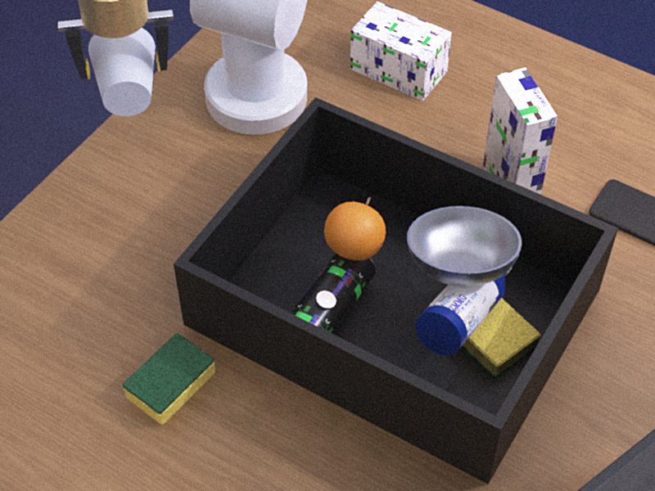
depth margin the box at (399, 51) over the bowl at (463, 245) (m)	0.22
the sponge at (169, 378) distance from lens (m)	1.35
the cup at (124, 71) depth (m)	1.21
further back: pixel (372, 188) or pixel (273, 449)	pixel (372, 188)
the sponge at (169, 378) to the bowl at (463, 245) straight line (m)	0.37
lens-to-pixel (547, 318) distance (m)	1.43
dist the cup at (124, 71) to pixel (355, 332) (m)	0.42
